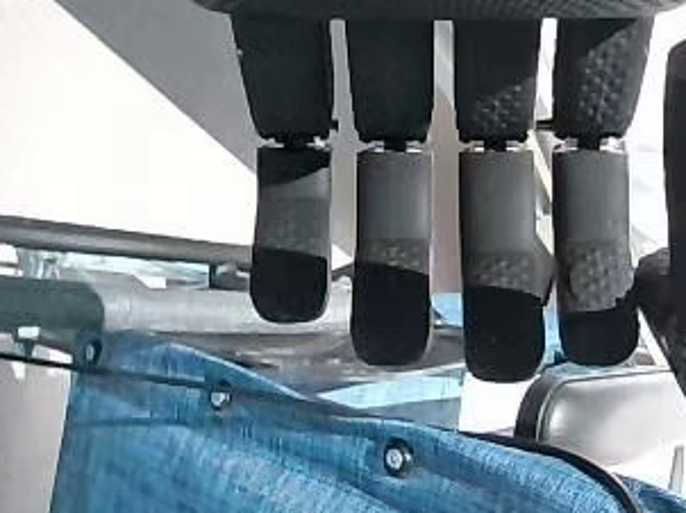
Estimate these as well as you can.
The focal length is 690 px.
how far away is point x=371, y=473 from the camera in this shot
Answer in inches.
11.8 inches

Taking depth into account, what's the distance between point x=371, y=473 and point x=375, y=80? Answer in inches.
8.3 inches

How far is point x=375, y=80 from me, looking through this camera? Answer in inches.
5.3 inches

Depth to point x=321, y=280, please. Answer in inches.
6.0 inches

Point x=366, y=271 — depth? Answer in inches.
6.0 inches

Give the depth of point x=312, y=268 relative to the camera. Answer in inches.
5.9 inches

I need to know: is point x=403, y=89 over 2.8 inches from the camera?
Yes

Work out how far point x=528, y=359 is from the camera's viewpoint. Answer in inches.
5.6 inches

